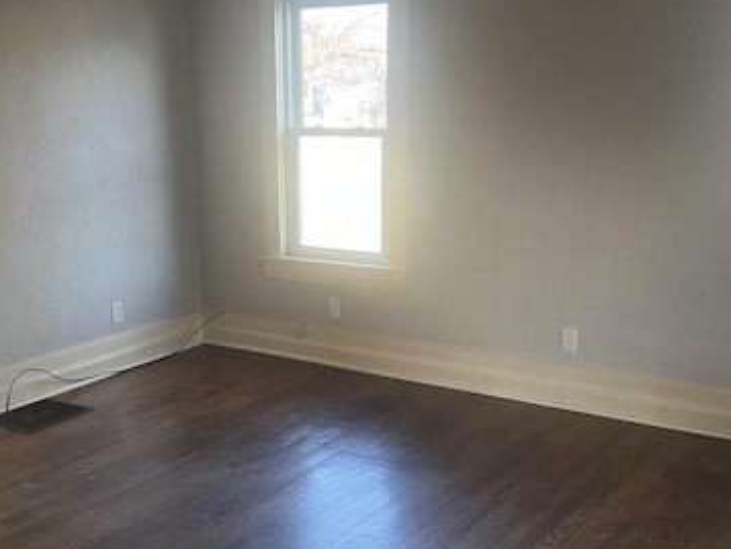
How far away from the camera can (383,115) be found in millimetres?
5190

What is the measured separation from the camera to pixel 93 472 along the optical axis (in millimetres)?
3970

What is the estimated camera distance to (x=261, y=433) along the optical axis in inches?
175

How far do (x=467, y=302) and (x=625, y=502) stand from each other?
1.56m

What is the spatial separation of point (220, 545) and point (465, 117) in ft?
8.25

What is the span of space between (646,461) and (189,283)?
9.72 feet

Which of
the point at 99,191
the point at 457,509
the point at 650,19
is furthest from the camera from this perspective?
the point at 99,191

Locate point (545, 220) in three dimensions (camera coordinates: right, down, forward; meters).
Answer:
(0.86, -0.26, 4.74)

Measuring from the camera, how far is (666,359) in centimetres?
452

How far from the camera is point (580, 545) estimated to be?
3.37 m

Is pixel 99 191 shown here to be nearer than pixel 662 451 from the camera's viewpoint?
No

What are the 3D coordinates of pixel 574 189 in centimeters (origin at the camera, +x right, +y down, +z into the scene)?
(97, -40, 464)

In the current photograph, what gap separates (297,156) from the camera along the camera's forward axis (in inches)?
217

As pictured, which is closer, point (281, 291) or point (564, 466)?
point (564, 466)

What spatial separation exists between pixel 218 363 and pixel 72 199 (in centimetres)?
127

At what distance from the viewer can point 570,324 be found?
187 inches

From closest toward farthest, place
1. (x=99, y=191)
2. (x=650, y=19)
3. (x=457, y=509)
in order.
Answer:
(x=457, y=509) → (x=650, y=19) → (x=99, y=191)

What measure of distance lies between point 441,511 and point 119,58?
121 inches

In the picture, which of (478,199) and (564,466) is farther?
(478,199)

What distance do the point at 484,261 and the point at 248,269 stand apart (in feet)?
5.08

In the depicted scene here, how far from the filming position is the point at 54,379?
4.99 metres

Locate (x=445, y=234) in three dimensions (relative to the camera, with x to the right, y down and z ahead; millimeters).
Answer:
(406, -203, 5028)

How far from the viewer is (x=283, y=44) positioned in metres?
5.41
